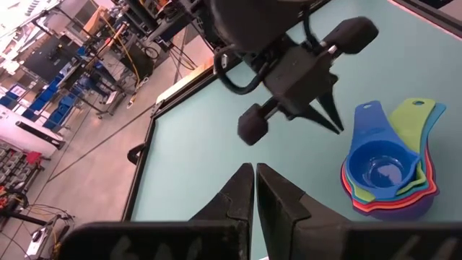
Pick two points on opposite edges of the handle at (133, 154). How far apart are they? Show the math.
True size ~ 6.7 cm
Edge pixels: (130, 162), (139, 144)
Size in the image = sqrt((139 - 130)**2 + (162 - 144)**2) = 20 px
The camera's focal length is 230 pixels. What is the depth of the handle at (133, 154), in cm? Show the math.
Depth = focal length * true size / size in the image = 230 * 6.7 / 20 = 77.0 cm
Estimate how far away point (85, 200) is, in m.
2.913
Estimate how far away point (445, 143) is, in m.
0.271
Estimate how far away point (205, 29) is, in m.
0.591
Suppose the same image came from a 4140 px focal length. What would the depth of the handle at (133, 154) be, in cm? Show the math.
Depth = focal length * true size / size in the image = 4140 * 6.7 / 20 = 1386.9 cm
